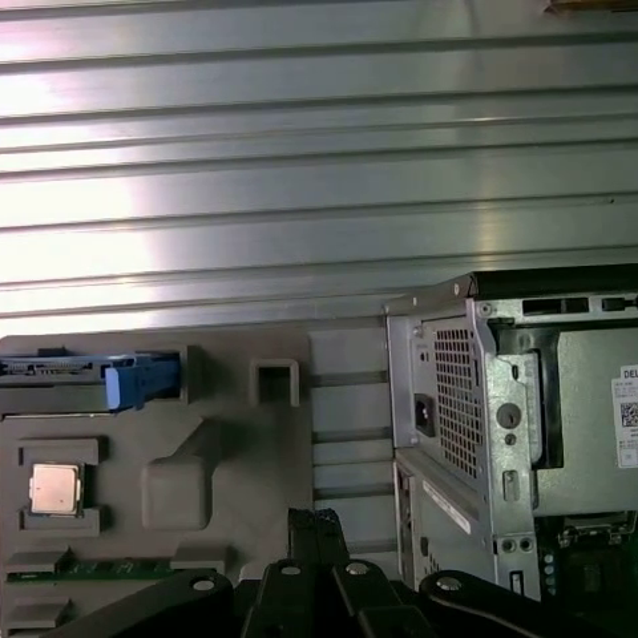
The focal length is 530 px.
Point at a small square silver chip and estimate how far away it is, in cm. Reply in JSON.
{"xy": [53, 484], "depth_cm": 34.6}
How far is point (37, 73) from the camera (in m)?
0.376
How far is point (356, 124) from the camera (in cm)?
37.9
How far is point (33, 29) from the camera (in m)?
0.377
